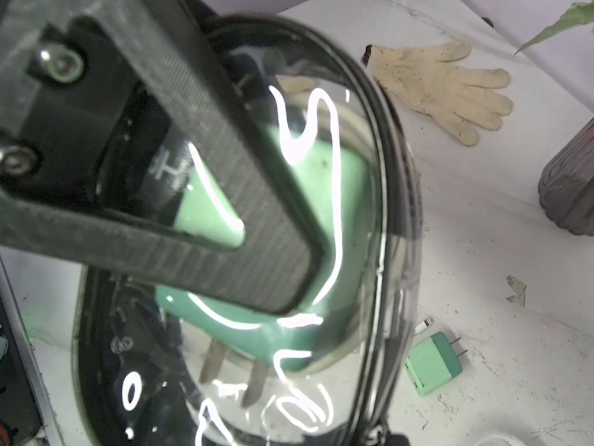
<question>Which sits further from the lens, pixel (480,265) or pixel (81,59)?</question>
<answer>Pixel (480,265)</answer>
